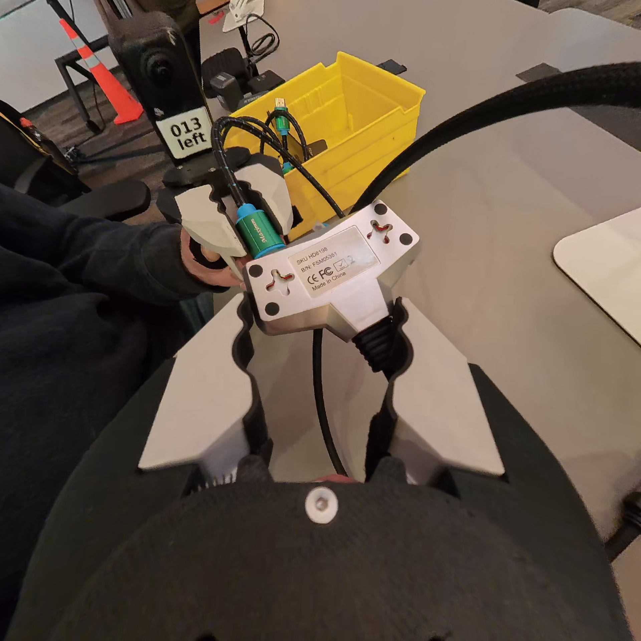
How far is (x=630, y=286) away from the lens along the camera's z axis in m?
0.258

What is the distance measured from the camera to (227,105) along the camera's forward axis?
2.214 ft

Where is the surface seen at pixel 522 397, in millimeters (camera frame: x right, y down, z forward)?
(182, 69, 242)

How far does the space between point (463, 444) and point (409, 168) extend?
1.475 feet

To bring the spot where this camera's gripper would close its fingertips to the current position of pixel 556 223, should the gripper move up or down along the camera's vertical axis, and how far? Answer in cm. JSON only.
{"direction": "up", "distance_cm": 9.8}

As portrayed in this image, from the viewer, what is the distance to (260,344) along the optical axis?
338mm

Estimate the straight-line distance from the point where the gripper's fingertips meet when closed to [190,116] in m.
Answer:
0.185

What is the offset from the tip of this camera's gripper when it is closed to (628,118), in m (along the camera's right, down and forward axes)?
(0.403, -0.249, 0.200)

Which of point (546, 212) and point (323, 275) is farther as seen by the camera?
point (546, 212)

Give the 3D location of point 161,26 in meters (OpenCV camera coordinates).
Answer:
(-0.099, -0.183, 0.168)

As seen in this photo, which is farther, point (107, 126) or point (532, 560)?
point (107, 126)

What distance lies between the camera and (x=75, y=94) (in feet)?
8.567

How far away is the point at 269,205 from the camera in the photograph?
0.522 feet

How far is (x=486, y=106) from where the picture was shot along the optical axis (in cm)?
8.3

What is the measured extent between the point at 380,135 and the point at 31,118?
17.687 ft

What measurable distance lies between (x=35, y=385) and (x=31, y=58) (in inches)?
204.21

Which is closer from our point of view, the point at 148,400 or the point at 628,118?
the point at 148,400

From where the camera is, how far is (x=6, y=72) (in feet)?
10.171

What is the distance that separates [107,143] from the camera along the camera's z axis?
260.2 centimetres

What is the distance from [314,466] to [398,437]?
0.220m

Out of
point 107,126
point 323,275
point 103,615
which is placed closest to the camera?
point 103,615

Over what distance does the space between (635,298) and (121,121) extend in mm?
3925

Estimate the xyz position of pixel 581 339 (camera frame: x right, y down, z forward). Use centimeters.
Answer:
(24.4, 1.8, 25.1)

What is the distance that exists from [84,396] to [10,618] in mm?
157

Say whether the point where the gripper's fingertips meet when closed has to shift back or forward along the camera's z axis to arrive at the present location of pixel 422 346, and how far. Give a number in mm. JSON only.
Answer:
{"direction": "back", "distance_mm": 58}

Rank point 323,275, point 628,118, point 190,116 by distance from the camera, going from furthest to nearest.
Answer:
point 628,118 → point 190,116 → point 323,275

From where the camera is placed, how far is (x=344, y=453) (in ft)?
0.846
